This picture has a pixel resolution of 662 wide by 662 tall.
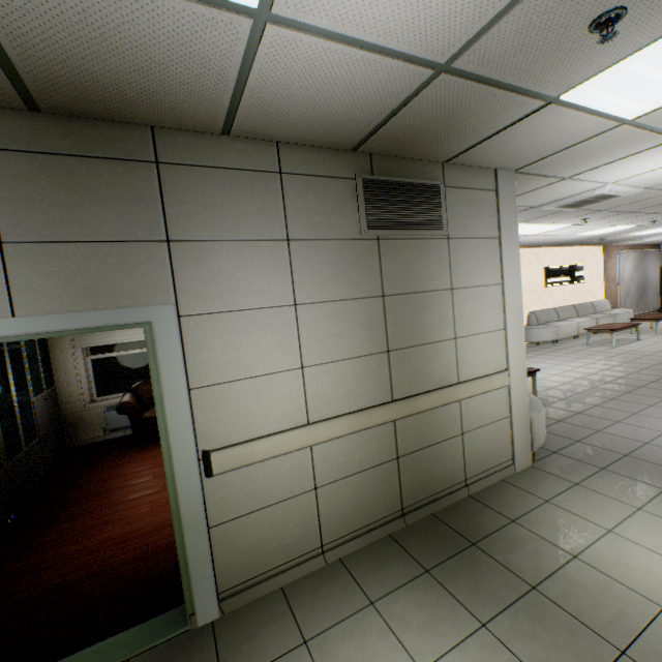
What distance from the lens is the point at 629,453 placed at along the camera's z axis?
3.85m

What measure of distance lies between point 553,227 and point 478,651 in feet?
26.9

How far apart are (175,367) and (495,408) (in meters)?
3.18

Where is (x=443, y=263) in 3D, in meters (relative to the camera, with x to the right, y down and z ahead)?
(1.08, -0.65, 3.18)

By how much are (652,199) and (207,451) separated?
783cm

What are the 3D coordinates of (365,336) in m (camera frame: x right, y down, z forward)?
(0.29, 0.05, 2.81)

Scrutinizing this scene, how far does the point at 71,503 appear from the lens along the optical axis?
4.05 meters

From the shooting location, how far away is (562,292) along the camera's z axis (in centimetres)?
1251

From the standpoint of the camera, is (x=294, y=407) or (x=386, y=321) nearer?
(x=294, y=407)

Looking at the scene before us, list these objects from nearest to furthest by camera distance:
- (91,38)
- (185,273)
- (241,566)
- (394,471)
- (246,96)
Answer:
(91,38) → (246,96) → (185,273) → (241,566) → (394,471)

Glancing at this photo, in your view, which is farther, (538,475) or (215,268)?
(538,475)

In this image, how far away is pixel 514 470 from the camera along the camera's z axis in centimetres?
370

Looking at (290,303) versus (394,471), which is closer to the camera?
(290,303)

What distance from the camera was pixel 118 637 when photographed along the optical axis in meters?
2.21

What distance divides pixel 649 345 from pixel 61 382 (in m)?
14.1

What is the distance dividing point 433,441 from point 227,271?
2427 millimetres

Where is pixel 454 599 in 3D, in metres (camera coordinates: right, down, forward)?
(0.84, 1.83, 2.26)

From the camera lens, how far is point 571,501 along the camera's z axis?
123 inches

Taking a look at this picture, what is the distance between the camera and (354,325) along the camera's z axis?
2.76 meters

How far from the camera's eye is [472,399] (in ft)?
11.2

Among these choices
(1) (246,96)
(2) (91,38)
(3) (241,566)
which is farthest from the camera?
(3) (241,566)

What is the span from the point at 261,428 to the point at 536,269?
12.5 meters

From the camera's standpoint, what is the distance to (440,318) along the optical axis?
3178 millimetres
